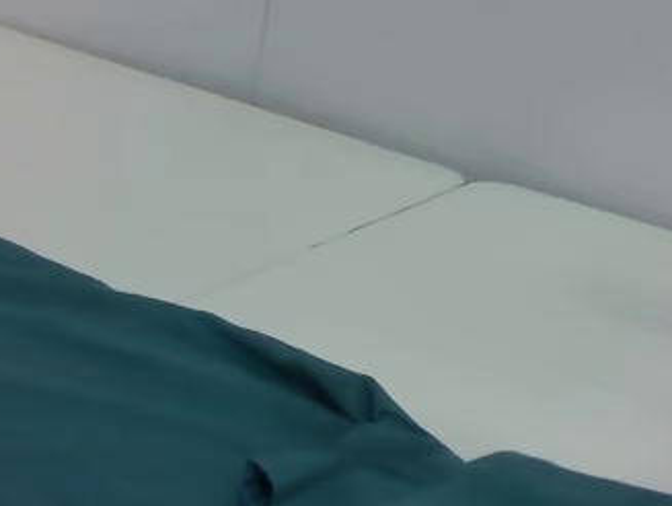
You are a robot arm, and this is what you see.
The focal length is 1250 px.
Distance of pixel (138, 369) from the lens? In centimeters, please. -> About 53.3 centimeters.
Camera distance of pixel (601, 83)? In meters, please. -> About 0.870 meters.
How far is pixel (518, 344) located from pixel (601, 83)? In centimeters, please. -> About 30.3 centimeters.
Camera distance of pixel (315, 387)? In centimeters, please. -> About 53.4 centimeters.
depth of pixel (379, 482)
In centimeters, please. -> About 47.2 centimeters.
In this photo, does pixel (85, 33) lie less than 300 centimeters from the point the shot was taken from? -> Yes.
